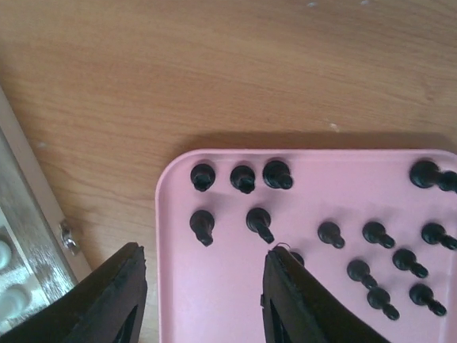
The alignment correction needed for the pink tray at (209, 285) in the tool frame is 1 millimetre right and 118 millimetres down.
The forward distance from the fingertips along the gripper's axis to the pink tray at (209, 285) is 94 millimetres.
